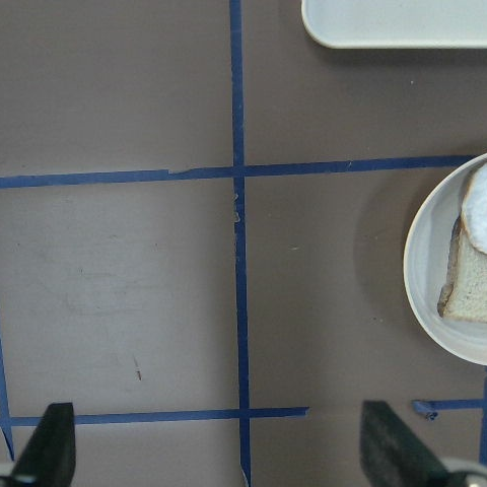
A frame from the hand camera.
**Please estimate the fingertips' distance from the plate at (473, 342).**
38.9 cm

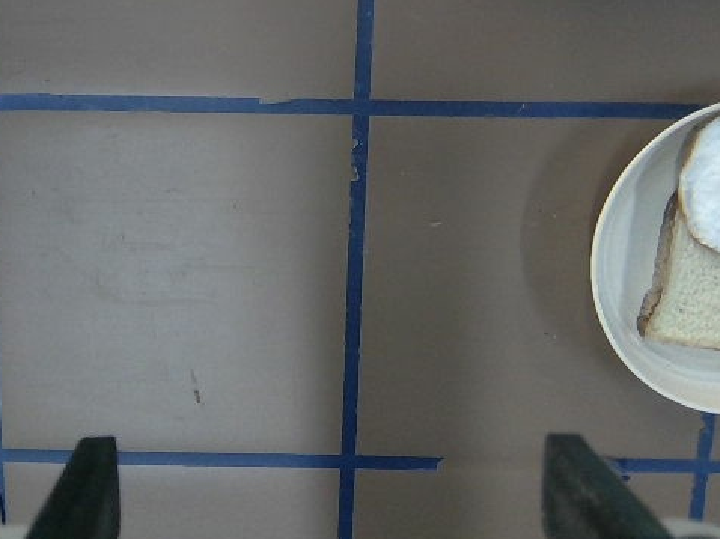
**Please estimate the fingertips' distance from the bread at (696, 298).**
37.6 cm

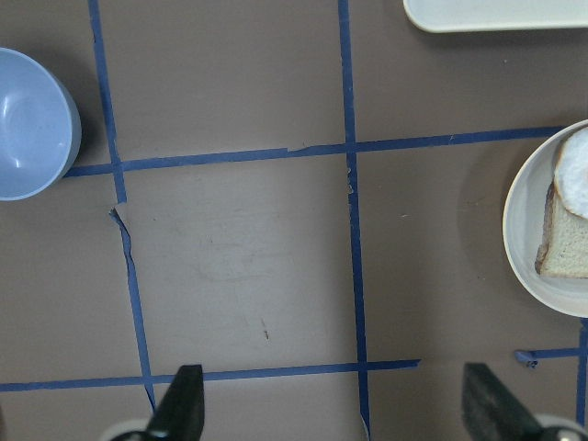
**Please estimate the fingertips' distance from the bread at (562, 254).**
37.0 cm

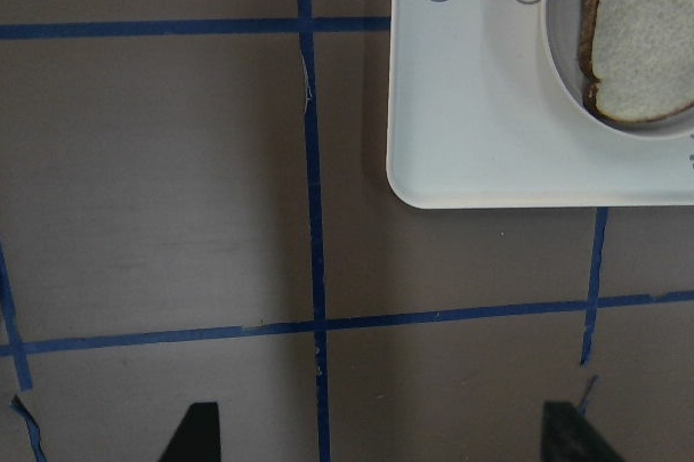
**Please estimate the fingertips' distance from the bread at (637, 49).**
34.5 cm

